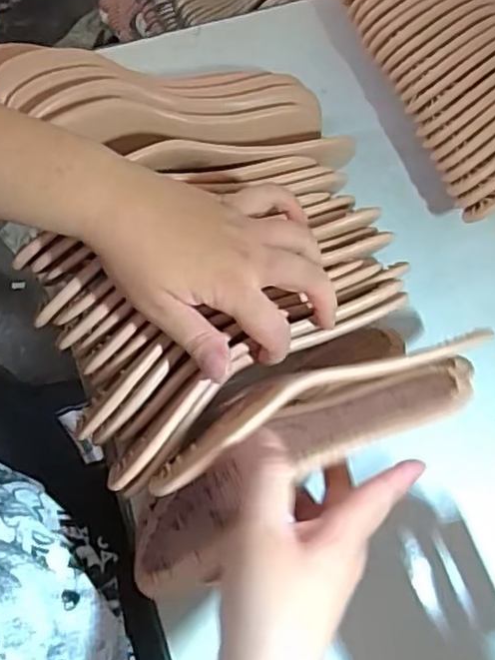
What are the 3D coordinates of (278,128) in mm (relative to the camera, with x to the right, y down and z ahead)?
(23, -156, 476)

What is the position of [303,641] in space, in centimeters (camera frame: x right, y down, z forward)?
(2.3, 13.3, 28.8)

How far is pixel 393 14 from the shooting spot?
0.483 meters

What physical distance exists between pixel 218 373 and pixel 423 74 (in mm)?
288

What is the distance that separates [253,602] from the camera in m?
0.293

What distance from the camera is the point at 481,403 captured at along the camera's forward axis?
1.555 feet

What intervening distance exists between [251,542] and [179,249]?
0.155m

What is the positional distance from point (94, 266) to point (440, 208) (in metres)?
0.283

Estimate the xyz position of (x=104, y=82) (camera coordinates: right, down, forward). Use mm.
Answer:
(-105, -182, 444)

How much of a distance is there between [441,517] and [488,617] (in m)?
0.065

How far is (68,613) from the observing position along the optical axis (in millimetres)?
337

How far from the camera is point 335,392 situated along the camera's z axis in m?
0.421

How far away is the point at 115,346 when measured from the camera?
1.276 ft

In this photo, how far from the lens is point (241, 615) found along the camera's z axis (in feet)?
0.961

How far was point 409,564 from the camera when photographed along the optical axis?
0.432m

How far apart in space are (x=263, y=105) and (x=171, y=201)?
0.170 meters

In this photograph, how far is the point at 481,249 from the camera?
0.505 m
